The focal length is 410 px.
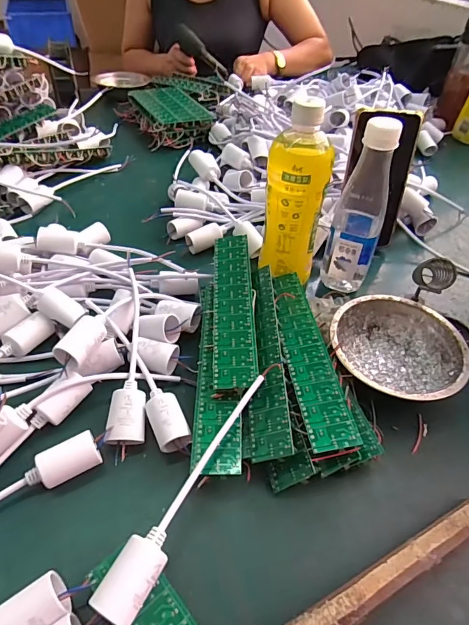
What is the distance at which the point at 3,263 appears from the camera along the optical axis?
1.379ft

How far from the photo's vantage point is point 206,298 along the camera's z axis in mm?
426

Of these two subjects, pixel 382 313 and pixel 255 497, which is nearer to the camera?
pixel 255 497

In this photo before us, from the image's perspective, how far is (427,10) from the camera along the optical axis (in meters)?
0.975

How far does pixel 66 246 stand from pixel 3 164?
233 mm

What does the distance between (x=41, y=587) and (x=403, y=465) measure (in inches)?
11.07

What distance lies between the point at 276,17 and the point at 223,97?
382mm

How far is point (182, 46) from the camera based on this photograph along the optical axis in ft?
3.318

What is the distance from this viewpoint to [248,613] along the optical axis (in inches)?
10.57

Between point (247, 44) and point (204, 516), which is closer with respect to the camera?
point (204, 516)

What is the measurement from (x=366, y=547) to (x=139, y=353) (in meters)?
0.246

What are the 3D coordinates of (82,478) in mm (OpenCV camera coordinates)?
(-122, 133, 326)

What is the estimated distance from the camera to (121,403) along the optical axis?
1.123 feet

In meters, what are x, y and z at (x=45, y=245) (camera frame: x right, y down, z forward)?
(-0.218, -0.078, 0.470)

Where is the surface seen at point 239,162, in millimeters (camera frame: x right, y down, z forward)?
(7, -236, 640)

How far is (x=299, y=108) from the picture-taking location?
373mm

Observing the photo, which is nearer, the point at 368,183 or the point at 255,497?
the point at 255,497

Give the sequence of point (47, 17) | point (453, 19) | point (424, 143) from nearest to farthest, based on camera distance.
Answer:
1. point (424, 143)
2. point (453, 19)
3. point (47, 17)

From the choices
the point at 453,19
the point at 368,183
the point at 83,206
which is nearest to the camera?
the point at 368,183

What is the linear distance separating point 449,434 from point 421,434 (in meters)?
0.025

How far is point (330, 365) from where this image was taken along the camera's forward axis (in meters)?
0.360

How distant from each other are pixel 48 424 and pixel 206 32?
3.692ft

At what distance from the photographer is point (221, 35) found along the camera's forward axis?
109.3 centimetres
